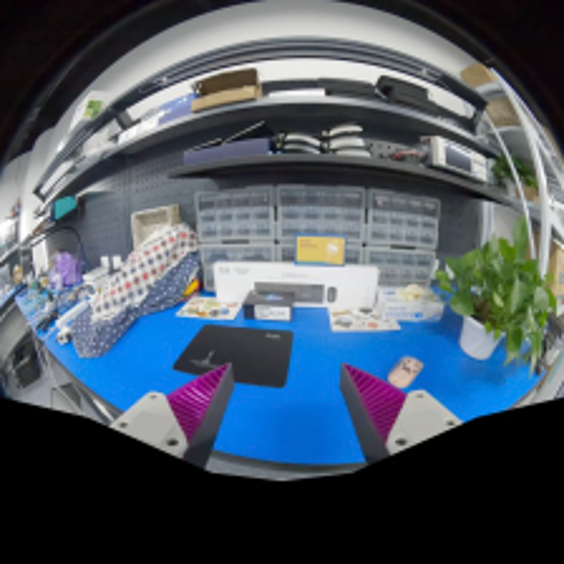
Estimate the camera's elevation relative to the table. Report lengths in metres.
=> 0.339
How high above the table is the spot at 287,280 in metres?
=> 0.093
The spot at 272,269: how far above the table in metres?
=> 0.128
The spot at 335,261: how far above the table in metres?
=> 0.161
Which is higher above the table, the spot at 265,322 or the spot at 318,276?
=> spot at 318,276
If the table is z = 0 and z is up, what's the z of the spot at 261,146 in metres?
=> 0.505
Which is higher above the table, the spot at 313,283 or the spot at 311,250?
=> spot at 311,250
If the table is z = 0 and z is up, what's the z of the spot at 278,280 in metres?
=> 0.092
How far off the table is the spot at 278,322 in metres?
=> 0.000
